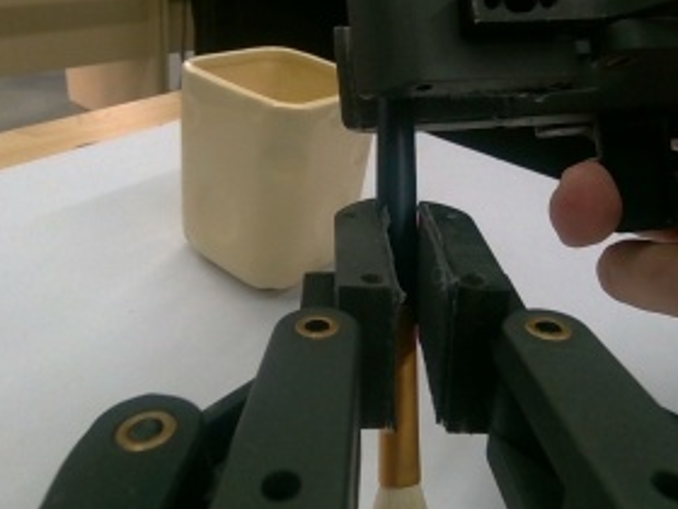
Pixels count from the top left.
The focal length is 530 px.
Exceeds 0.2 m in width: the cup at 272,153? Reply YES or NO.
NO

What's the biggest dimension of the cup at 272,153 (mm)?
It measures roughly 140 mm.

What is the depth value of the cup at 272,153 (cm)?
Somewhere near 24.3 cm.

